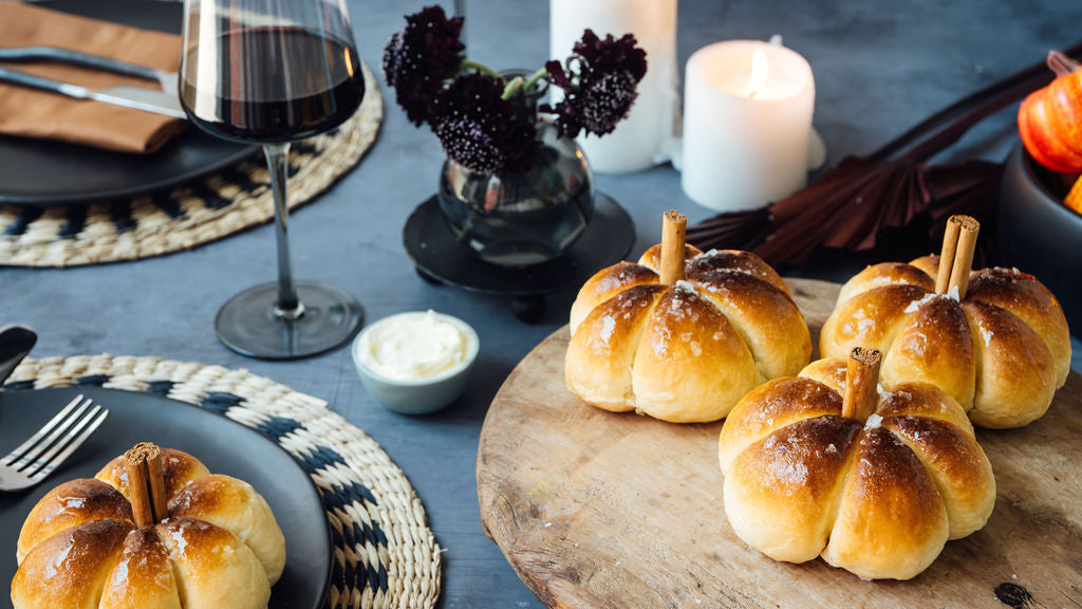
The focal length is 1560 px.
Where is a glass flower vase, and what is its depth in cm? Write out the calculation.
Position in the image: (522, 200)
Edges: (454, 234), (589, 165)
Size in the image = √((589 - 454)² + (234 - 165)²) = 152 px
Physical size ≈ 8.2 cm
Distance = focal length × physical size / size in the image = 1560 × 8.2 / 152 = 84.2 cm
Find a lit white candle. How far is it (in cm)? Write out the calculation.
Position in the image: (746, 125)
Edges: (734, 209), (757, 42)
Size in the image = √((757 - 734)² + (209 - 42)²) = 169 px
Physical size ≈ 10.2 cm
Distance = focal length × physical size / size in the image = 1560 × 10.2 / 169 = 94.2 cm
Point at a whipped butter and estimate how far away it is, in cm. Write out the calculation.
Position in the image: (413, 346)
Edges: (357, 350), (468, 342)
Size in the image = √((468 - 357)² + (350 - 342)²) = 111 px
Physical size ≈ 5.7 cm
Distance = focal length × physical size / size in the image = 1560 × 5.7 / 111 = 80.1 cm
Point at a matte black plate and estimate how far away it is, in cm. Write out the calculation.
Position in the image: (517, 279)
Edges: (409, 256), (630, 250)
Size in the image = √((630 - 409)² + (256 - 250)²) = 221 px
Physical size ≈ 12.4 cm
Distance = focal length × physical size / size in the image = 1560 × 12.4 / 221 = 87.5 cm
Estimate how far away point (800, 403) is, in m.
0.661
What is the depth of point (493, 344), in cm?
85.7
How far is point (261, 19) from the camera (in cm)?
75.2
